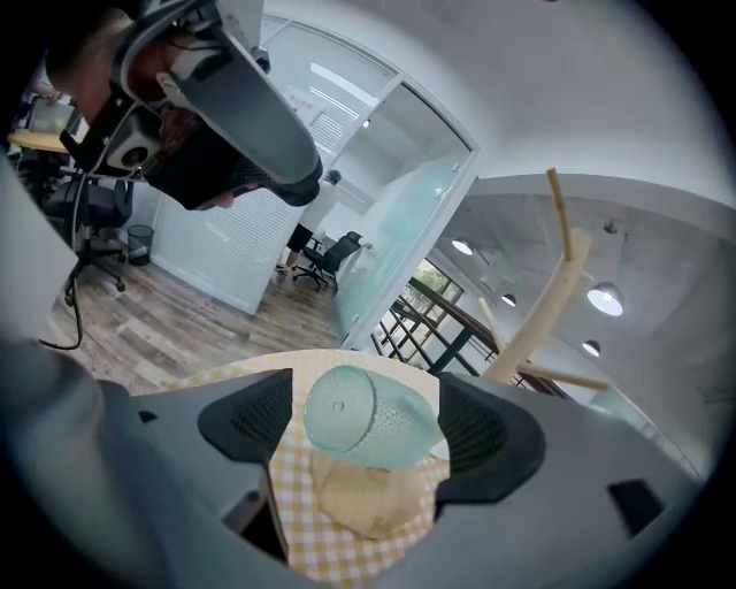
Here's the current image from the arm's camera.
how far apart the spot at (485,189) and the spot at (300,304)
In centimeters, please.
Best guess: 240.5 centimeters.
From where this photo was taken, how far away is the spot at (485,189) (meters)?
About 1.365 meters.
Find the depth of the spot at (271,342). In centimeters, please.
Roughly 125.6 centimeters from the viewpoint.
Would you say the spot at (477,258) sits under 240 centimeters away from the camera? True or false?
False
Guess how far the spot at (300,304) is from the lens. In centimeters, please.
207.0 centimeters, roughly.
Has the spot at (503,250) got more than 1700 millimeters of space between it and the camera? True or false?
True
